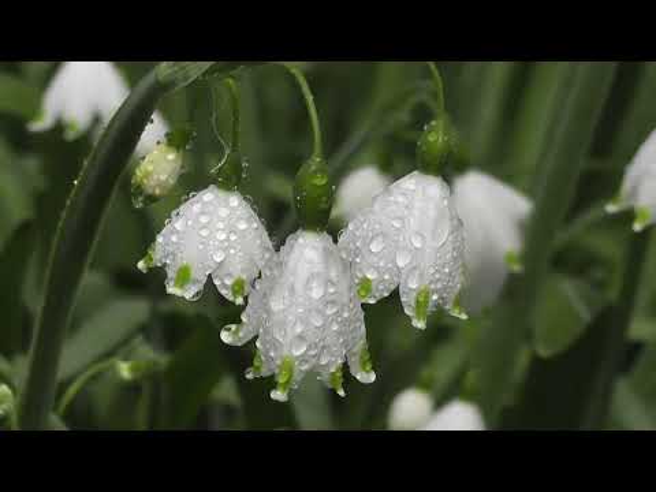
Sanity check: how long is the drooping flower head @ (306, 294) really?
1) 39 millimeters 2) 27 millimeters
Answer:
1
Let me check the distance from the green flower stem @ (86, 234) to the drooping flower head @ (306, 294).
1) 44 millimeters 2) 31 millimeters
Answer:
2
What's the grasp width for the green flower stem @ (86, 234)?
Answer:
5 millimeters
